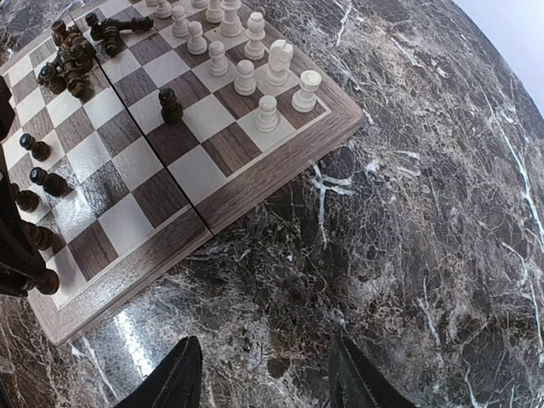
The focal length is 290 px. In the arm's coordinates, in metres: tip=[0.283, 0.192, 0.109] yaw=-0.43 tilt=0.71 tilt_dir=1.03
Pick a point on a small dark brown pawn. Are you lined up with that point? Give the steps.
Small dark brown pawn: pixel (40, 150)
Spot straight below the gripper: (251, 318)
Error right in the picture ~ -0.163 m
Error up in the picture ~ 0.111 m
Picture right, in the arm's axes = (cos(yaw), sin(yaw)) = (cos(-0.43), sin(-0.43)) = (0.909, -0.417)
Picture up, in the arm's axes = (-sin(yaw), cos(yaw)) = (0.417, 0.909)
Move = error right * picture right + error up * picture up = -0.163 * (0.909, -0.417) + 0.111 * (0.417, 0.909) = (-0.102, 0.169) m
New position = tip + move = (0.283, 0.192) + (-0.102, 0.169) = (0.181, 0.361) m
Length of the move = sqrt((-0.102)**2 + 0.169**2) = 0.197 m
Lined up (within 0.02 m)? 0.197 >= 0.02, so no
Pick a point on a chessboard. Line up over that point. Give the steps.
Chessboard: pixel (157, 186)
Spot straight below the gripper: (251, 318)
Error right in the picture ~ -0.063 m
Error up in the picture ~ 0.084 m
Picture right, in the arm's axes = (cos(yaw), sin(yaw)) = (cos(-0.43), sin(-0.43)) = (0.909, -0.417)
Picture up, in the arm's axes = (-sin(yaw), cos(yaw)) = (0.417, 0.909)
Move = error right * picture right + error up * picture up = -0.063 * (0.909, -0.417) + 0.084 * (0.417, 0.909) = (-0.022, 0.103) m
New position = tip + move = (0.283, 0.192) + (-0.022, 0.103) = (0.261, 0.295) m
Length of the move = sqrt((-0.022)**2 + 0.103**2) = 0.105 m
Lined up before moving (within 0.02 m)? 0.105 >= 0.02, so no
